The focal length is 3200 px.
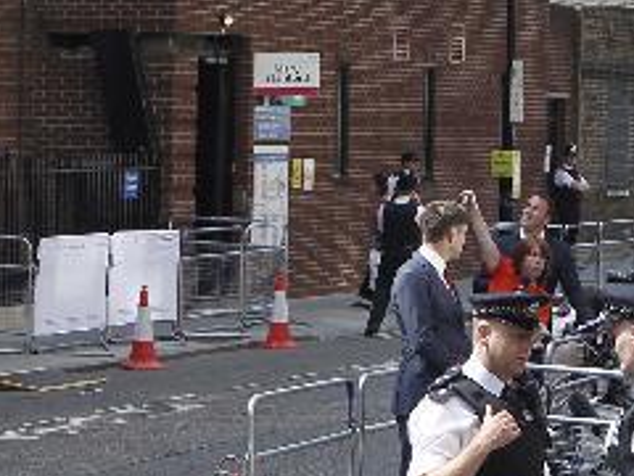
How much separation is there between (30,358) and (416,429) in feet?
61.5

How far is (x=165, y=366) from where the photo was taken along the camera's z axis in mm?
28483

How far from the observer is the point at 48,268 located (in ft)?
93.4

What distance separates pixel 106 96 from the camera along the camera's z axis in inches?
1362

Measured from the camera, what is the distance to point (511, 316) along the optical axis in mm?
9661

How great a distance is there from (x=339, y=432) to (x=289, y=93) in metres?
21.1

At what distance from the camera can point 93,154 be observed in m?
34.0

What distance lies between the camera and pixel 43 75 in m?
34.4

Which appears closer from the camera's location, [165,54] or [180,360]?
[180,360]

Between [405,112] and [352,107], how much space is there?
1974mm

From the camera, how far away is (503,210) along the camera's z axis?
42.0 meters

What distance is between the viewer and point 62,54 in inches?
1364

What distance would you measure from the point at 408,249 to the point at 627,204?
22.2m

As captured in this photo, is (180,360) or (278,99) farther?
(278,99)

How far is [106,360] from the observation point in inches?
1114

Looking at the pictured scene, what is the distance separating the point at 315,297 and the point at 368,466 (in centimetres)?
2160

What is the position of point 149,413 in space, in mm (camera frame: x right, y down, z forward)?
(-1232, 1290, 23533)

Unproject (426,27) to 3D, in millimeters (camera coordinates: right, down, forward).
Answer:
(1449, -2777, 42412)

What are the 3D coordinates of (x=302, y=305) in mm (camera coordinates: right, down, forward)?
(-171, 789, 37576)

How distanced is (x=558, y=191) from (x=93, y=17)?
11.7 meters
